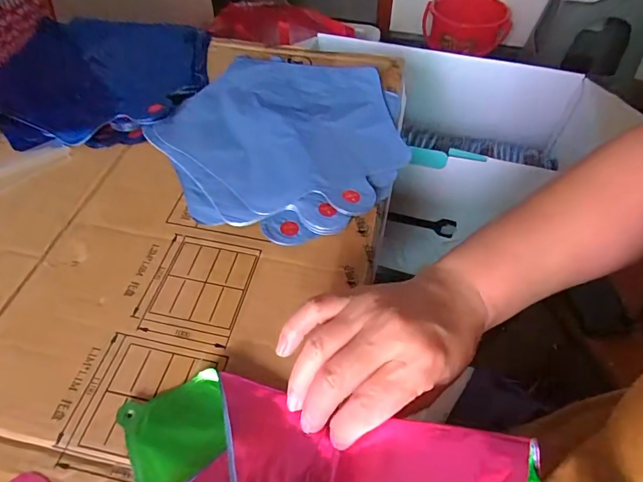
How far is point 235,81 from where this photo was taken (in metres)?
0.480

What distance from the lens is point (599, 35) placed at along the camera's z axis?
5.675 feet

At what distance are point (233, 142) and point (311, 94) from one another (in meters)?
0.115

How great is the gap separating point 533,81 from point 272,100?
0.488 meters

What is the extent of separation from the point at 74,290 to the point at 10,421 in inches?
3.62

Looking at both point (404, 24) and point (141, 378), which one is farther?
point (404, 24)

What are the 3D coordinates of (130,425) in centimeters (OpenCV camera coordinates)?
(-11.4, 11.0, 25.1)

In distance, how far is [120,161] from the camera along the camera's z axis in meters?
0.398

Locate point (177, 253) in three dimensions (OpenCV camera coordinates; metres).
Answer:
(-0.113, 0.010, 0.332)

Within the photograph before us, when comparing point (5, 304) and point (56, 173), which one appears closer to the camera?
point (5, 304)

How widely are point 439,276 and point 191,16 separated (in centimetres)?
133.3

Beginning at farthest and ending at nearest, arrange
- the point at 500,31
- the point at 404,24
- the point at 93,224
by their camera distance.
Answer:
the point at 404,24
the point at 500,31
the point at 93,224

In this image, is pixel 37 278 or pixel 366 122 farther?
pixel 366 122

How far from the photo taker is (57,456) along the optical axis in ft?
0.799

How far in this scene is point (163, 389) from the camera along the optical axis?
0.883 ft

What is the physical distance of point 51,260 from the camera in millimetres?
327

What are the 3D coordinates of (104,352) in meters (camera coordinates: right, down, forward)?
(-0.145, 0.074, 0.282)

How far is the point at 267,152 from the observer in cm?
39.6

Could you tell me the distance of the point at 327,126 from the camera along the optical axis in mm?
423

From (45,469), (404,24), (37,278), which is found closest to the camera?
(45,469)

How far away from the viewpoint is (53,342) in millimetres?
286

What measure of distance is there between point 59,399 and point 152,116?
0.267 meters

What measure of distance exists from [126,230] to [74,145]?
0.133m
